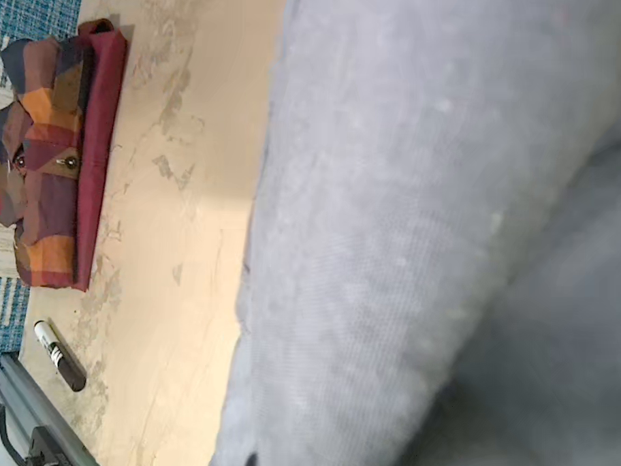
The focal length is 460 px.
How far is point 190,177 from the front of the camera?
0.360 metres

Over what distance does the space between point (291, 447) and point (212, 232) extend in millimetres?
266

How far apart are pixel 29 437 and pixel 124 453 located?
25.3cm

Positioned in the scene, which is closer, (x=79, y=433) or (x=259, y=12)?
(x=259, y=12)

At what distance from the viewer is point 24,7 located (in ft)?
2.104

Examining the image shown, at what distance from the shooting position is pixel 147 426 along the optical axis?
35.9 centimetres

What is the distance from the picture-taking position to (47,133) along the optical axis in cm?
45.2

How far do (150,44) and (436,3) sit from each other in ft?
1.455

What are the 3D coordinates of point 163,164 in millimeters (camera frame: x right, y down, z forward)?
(-130, -56, 392)

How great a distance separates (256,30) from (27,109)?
11.84 inches

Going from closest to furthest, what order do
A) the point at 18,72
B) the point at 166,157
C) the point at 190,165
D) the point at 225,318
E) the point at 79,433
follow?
the point at 225,318 < the point at 190,165 < the point at 166,157 < the point at 79,433 < the point at 18,72

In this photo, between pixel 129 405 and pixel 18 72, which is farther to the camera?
pixel 18 72

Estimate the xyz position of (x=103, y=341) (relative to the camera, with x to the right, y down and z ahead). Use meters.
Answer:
(-0.200, 0.097, 0.431)

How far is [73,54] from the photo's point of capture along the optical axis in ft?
1.516

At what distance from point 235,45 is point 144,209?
0.531 feet

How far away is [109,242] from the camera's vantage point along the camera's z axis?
45.0 centimetres

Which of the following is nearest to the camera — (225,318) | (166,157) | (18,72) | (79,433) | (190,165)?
(225,318)

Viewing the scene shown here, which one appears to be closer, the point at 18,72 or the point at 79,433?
the point at 79,433

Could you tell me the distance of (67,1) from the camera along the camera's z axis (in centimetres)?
68.2

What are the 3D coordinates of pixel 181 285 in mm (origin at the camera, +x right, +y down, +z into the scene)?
(-100, 37, 348)

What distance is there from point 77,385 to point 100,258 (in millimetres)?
119

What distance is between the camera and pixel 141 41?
0.459m

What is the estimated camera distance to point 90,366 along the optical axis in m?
0.442
